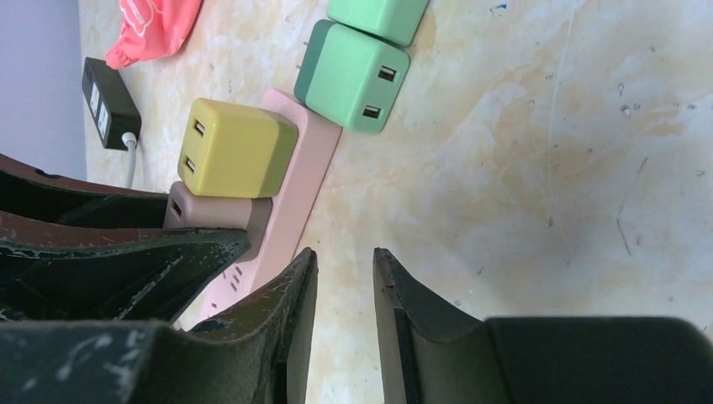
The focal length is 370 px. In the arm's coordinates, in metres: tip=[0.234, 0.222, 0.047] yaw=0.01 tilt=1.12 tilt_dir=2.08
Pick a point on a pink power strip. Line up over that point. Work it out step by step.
Pink power strip: at (250, 273)
Spot straight below the gripper: (399, 250)
Offset right in the image ≈ -0.086 m
Offset up in the image ≈ -0.017 m
Image right, in the arm's axes = (cos(yaw), sin(yaw)) = (cos(0.01), sin(0.01)) = (1.000, 0.010)
Image up, in the arm's axes = (-sin(yaw), cos(yaw)) = (-0.010, 1.000)
Move = offset right * image right + offset up * image up = -0.086 * (1.000, 0.010) + (-0.017) * (-0.010, 1.000) = (-0.086, -0.018) m
Goal = tip + move = (0.234, 0.222) + (-0.086, -0.018) = (0.148, 0.204) m
Distance to move = sqrt((-0.086)^2 + (-0.018)^2) = 0.088 m
Lined up to begin with (within 0.02 m)? 0.088 >= 0.02, so no
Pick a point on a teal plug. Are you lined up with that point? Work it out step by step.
Teal plug: at (355, 67)
Spot straight below the gripper: (399, 250)
Offset right in the image ≈ -0.001 m
Offset up in the image ≈ 0.080 m
Image right, in the arm's axes = (cos(yaw), sin(yaw)) = (cos(0.01), sin(0.01)) = (1.000, 0.010)
Image up, in the arm's axes = (-sin(yaw), cos(yaw)) = (-0.010, 1.000)
Move = offset right * image right + offset up * image up = -0.001 * (1.000, 0.010) + 0.080 * (-0.010, 1.000) = (-0.002, 0.080) m
Goal = tip + move = (0.234, 0.222) + (-0.002, 0.080) = (0.232, 0.302) m
Distance to move = sqrt((-0.002)^2 + 0.080^2) = 0.080 m
Lined up (within 0.02 m)? 0.080 >= 0.02, so no
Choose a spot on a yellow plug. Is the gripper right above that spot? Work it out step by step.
Yellow plug: at (239, 138)
Spot straight below the gripper: (399, 250)
Offset right in the image ≈ -0.039 m
Offset up in the image ≈ 0.049 m
Image right, in the arm's axes = (cos(yaw), sin(yaw)) = (cos(0.01), sin(0.01)) = (1.000, 0.010)
Image up, in the arm's axes = (-sin(yaw), cos(yaw)) = (-0.010, 1.000)
Move = offset right * image right + offset up * image up = -0.039 * (1.000, 0.010) + 0.049 * (-0.010, 1.000) = (-0.039, 0.049) m
Goal = tip + move = (0.234, 0.222) + (-0.039, 0.049) = (0.195, 0.271) m
Distance to move = sqrt((-0.039)^2 + 0.049^2) = 0.063 m
Lined up (within 0.02 m)? 0.063 >= 0.02, so no
